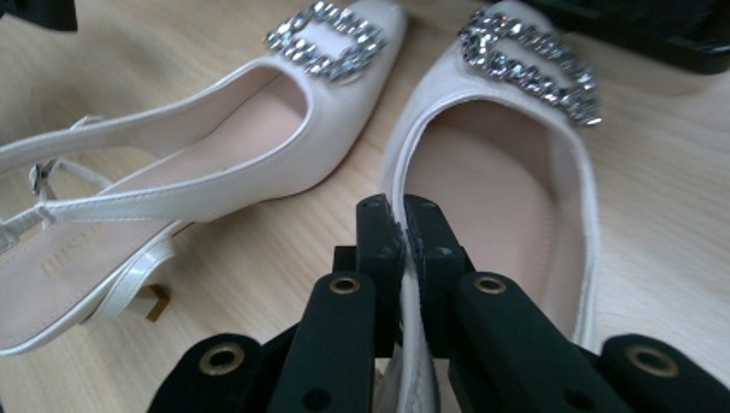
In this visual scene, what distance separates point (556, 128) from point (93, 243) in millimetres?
187

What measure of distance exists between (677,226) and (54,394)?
0.32 meters

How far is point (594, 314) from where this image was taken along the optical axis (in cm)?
13.1

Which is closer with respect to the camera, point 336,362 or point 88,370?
point 336,362

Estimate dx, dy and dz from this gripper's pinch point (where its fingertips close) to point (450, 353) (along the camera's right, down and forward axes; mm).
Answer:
(8, 21, -39)

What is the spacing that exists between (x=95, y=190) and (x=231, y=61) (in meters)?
0.13

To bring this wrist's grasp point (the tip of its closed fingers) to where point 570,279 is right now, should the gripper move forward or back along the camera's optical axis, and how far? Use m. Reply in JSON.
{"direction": "forward", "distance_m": 0.025}

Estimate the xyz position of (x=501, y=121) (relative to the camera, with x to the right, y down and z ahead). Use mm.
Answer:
(52, -32, 140)

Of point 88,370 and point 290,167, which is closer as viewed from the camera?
point 290,167

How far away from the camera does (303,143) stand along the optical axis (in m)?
0.16

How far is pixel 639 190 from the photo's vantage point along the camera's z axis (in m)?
0.15

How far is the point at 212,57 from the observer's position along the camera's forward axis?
0.26 metres

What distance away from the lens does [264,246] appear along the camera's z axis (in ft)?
0.65

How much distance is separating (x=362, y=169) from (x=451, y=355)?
13.1 centimetres

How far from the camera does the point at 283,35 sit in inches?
7.13

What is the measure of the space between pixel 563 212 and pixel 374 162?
3.53 inches

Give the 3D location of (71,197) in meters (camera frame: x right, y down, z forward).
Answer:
(-0.205, -0.007, 0.260)

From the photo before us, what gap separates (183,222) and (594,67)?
0.20 m

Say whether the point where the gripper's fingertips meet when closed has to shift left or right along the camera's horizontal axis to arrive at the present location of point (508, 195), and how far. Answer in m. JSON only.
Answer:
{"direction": "right", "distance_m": 0.054}

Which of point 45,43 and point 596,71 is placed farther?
point 45,43

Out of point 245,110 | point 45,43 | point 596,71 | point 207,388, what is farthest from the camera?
point 45,43

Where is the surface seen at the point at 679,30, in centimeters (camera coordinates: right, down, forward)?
(13.0, -7.3, 15.3)

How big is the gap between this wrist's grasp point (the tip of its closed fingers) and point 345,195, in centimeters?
8.2

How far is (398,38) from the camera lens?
18.6cm

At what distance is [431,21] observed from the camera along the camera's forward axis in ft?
0.69

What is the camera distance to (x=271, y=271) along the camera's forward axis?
0.626ft

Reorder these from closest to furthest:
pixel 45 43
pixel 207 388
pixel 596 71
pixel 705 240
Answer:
1. pixel 207 388
2. pixel 705 240
3. pixel 596 71
4. pixel 45 43
